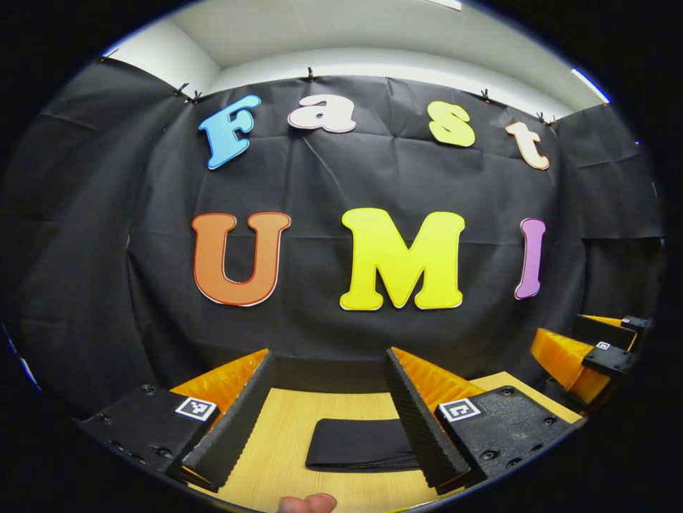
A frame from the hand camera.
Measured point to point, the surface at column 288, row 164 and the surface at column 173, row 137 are 0.572 m apart.
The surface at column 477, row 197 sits 0.592 m from the camera.
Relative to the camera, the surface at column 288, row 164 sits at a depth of 0.629 m.
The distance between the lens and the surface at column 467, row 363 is 0.595 m.
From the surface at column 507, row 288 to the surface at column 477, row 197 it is 0.344 m.
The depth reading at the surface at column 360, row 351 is 0.577 m.
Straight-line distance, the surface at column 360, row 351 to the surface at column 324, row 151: 0.661 m.
